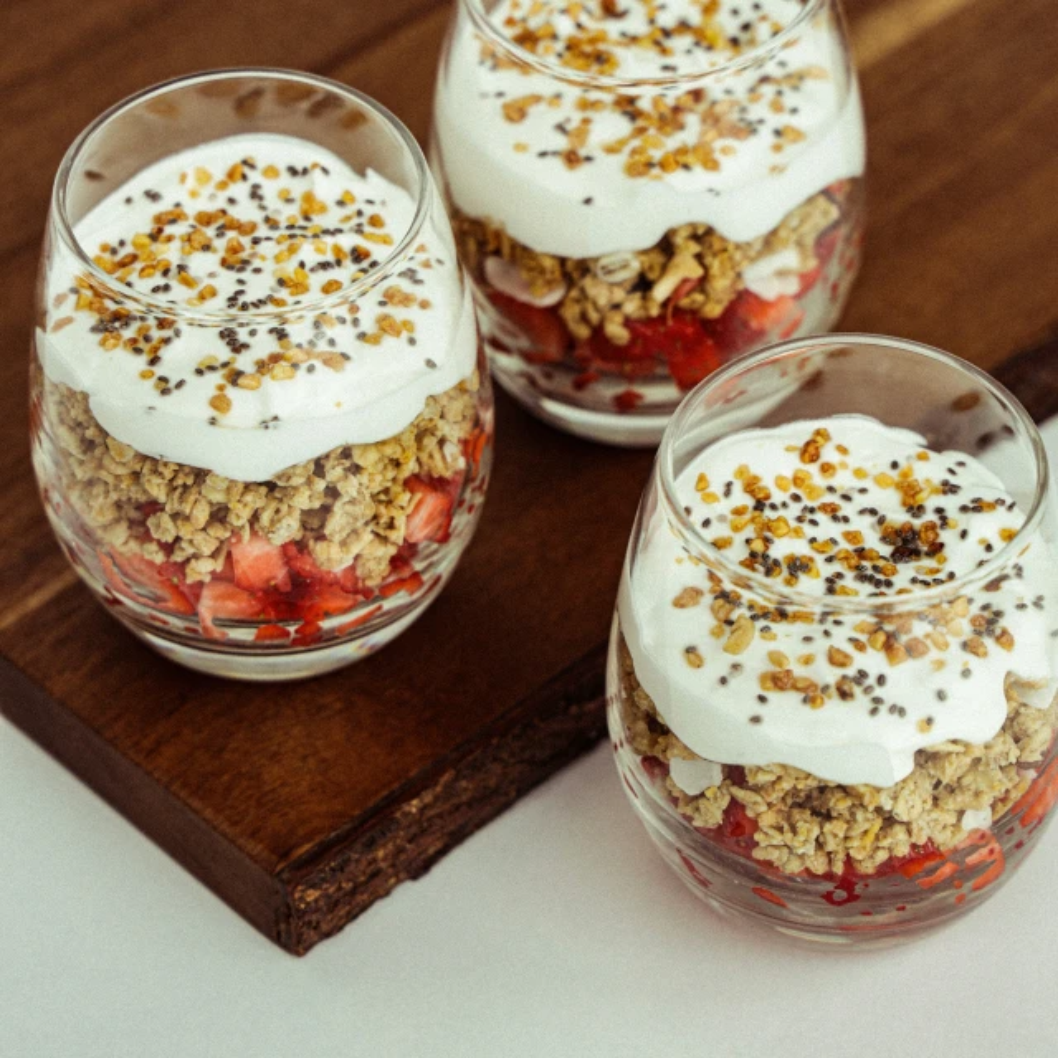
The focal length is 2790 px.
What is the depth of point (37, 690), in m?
0.55
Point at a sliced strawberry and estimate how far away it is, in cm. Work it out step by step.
Location: (536, 328)
Edge pixels: (490, 291), (564, 356)
Apparent size = sqrt((564 - 490)**2 + (356 - 291)**2) = 98 px
Real size ~ 2.0 cm
Distance = focal length * real size / apparent size = 2790 * 2.0 / 98 = 56.9 cm
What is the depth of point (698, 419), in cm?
49.0
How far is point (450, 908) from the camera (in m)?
0.54
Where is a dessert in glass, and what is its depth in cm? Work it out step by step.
Location: (255, 372)
Edge pixels: (225, 75), (285, 675)
Apparent size = sqrt((285 - 225)**2 + (675 - 75)**2) = 603 px
Real size ~ 11.0 cm
Distance = focal length * real size / apparent size = 2790 * 11.0 / 603 = 50.9 cm
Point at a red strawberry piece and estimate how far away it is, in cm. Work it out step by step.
Location: (151, 582)
Edge pixels: (111, 557), (194, 607)
Apparent size = sqrt((194 - 111)**2 + (607 - 557)**2) = 97 px
Real size ~ 1.8 cm
Distance = focal length * real size / apparent size = 2790 * 1.8 / 97 = 51.8 cm
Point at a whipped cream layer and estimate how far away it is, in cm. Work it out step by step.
Location: (260, 293)
Edge pixels: (48, 313), (468, 303)
Apparent size = sqrt((468 - 48)**2 + (313 - 303)**2) = 420 px
Real size ~ 7.6 cm
Distance = focal length * real size / apparent size = 2790 * 7.6 / 420 = 50.5 cm
